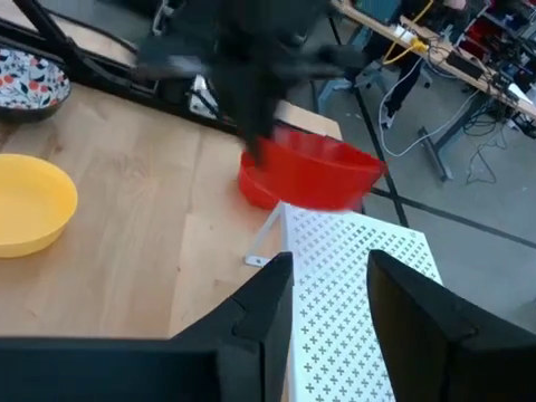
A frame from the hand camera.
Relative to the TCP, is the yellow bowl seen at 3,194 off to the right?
Nope.
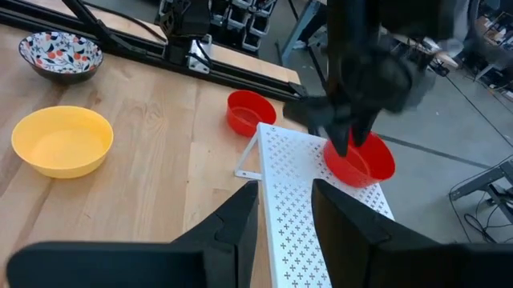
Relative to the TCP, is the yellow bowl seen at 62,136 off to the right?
Nope.
